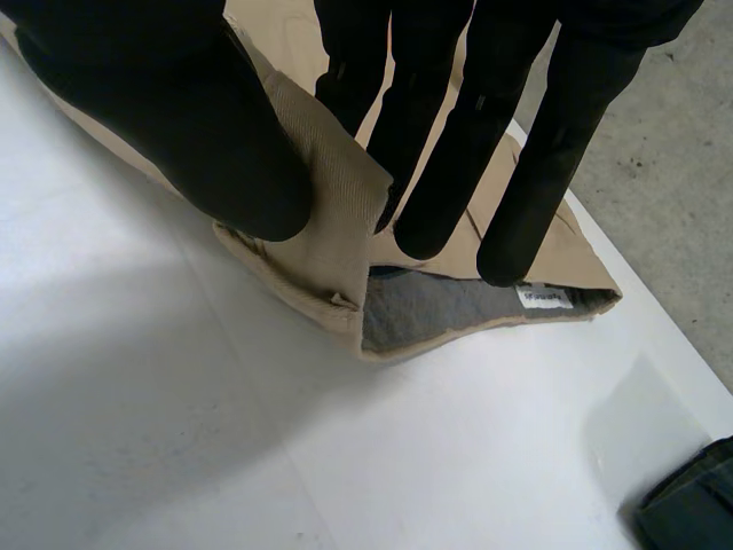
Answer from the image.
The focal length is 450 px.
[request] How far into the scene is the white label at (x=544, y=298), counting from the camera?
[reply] 333 mm
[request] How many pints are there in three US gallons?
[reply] 24 pints
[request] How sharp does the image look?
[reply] Slightly soft and grainy
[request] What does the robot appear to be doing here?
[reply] It seems to be handling a piece of tan clothing or fabric on a white table.
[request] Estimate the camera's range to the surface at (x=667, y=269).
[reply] 540 mm
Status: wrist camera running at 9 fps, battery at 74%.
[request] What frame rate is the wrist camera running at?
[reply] The wrist camera is running at 9 fps.
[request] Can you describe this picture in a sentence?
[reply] A black robotic hand is over a tan fabric item with a grey lining on a white surface, with a grey floor beyond and a dark item at the lower right.
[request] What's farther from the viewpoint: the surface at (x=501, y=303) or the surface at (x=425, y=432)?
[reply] the surface at (x=501, y=303)
